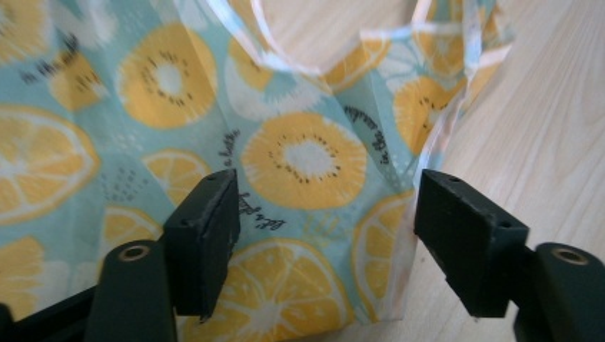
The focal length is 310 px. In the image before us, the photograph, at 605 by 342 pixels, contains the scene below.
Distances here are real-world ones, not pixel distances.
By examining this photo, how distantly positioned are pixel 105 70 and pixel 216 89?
4.6 cm

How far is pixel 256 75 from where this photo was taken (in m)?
0.139

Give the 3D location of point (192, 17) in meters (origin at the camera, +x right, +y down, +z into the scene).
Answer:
(-0.050, -0.069, 0.139)

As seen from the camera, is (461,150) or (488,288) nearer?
(488,288)

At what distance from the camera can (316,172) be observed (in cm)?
12.0

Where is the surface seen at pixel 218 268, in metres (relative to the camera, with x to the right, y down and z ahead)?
(-0.021, 0.024, 0.078)

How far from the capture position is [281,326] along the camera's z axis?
0.312ft

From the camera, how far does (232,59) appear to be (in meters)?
0.139

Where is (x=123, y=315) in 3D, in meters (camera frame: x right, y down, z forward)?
(-0.029, 0.023, 0.050)

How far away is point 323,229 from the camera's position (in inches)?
4.29

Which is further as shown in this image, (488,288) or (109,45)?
(109,45)

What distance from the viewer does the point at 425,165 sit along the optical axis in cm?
12.5

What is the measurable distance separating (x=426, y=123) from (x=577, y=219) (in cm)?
8.2

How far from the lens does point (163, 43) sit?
135mm

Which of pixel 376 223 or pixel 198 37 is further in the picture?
pixel 198 37

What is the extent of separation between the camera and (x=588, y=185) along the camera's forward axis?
0.479ft

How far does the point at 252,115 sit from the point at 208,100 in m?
0.019

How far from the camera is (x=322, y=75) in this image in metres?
0.149

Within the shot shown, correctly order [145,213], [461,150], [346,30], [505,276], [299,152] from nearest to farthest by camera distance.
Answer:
[505,276] → [145,213] → [299,152] → [461,150] → [346,30]

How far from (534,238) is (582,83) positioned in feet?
0.326

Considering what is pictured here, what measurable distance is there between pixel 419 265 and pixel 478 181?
2.22 inches

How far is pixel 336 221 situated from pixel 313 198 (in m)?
0.012

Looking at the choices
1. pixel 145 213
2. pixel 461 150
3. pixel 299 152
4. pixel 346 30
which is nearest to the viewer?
pixel 145 213
